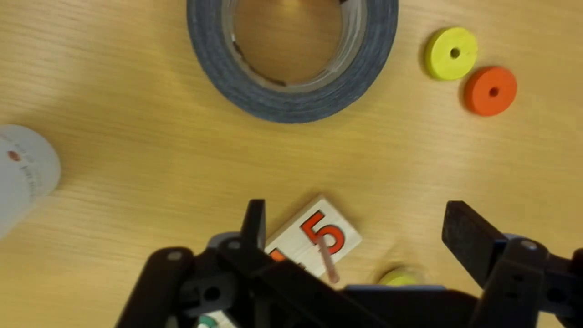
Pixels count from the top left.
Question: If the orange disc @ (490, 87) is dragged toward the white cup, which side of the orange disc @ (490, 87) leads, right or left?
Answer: left

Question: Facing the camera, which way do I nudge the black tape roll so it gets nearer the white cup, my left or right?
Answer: right

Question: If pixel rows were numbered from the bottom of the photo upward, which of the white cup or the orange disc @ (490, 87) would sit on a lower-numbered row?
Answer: the white cup

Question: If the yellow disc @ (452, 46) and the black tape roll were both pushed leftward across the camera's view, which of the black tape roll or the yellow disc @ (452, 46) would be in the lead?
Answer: the black tape roll

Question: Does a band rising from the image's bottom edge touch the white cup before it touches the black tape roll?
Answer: yes

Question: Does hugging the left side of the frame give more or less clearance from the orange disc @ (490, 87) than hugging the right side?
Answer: more

